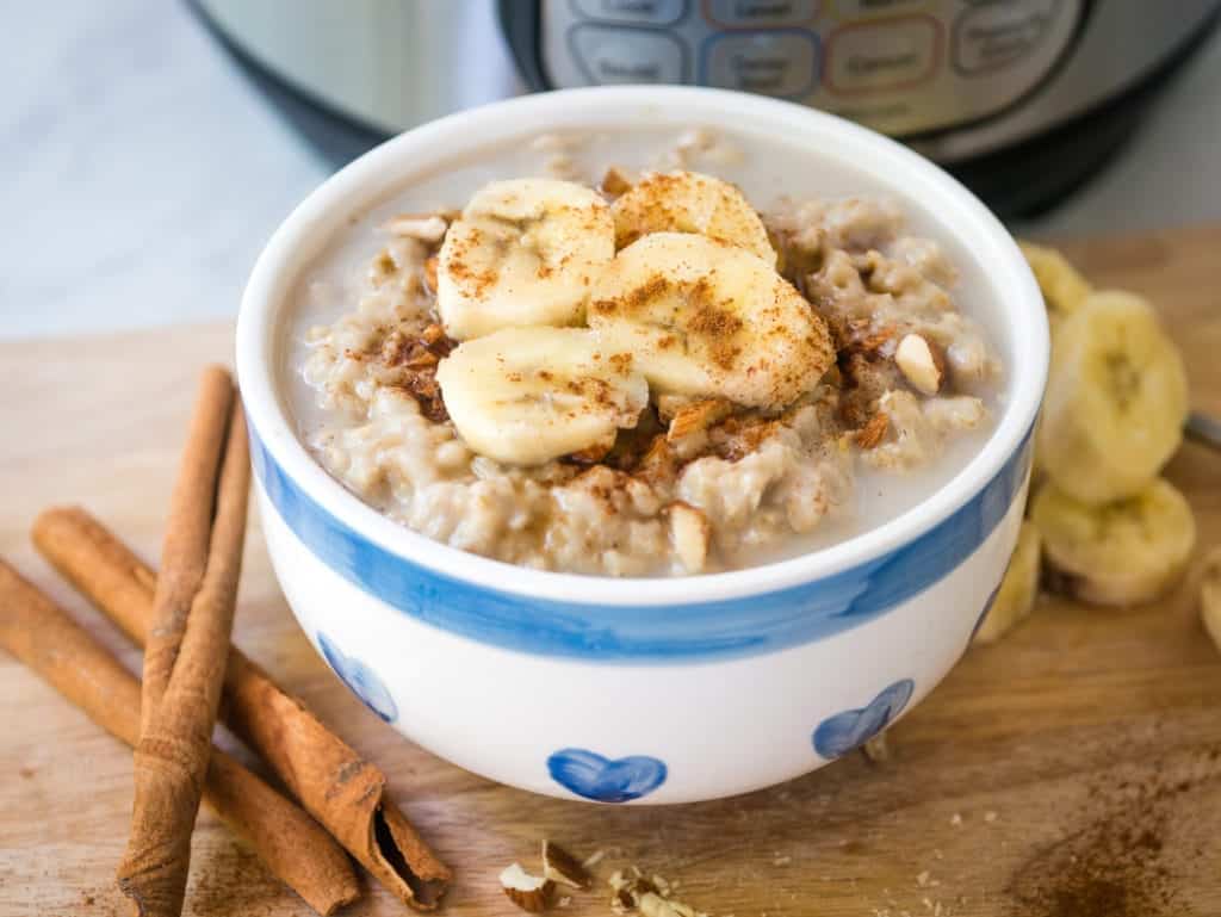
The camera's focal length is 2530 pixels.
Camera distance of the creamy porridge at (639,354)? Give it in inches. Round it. I'd estimate 16 in.
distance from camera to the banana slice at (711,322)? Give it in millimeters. Close to 409 mm.
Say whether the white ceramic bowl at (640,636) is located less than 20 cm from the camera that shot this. no
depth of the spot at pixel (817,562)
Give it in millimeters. Close to 374 mm.
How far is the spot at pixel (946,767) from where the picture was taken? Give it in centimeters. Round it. About 44 cm from the camera.
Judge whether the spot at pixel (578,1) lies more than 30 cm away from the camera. yes
